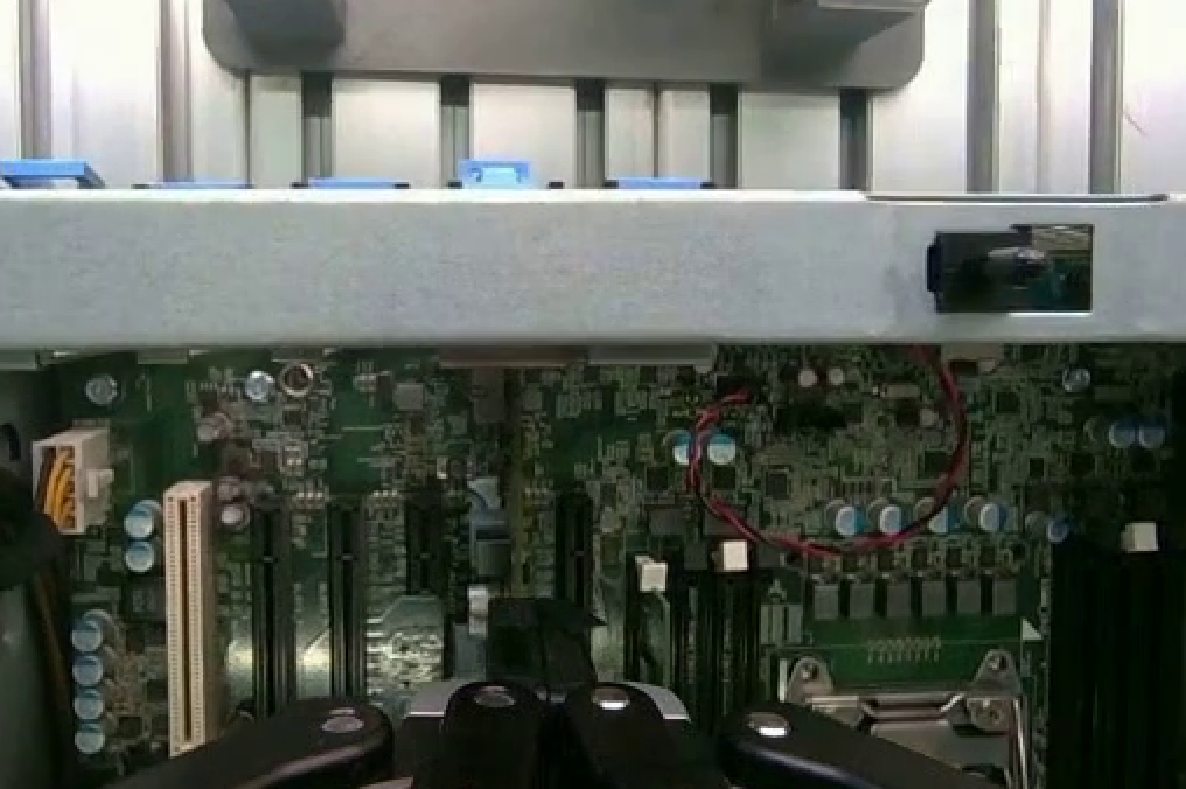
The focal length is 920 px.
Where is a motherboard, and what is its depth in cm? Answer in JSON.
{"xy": [321, 524], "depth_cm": 24.9}
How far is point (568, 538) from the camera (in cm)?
24.5
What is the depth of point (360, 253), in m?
0.10
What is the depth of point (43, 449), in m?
0.22
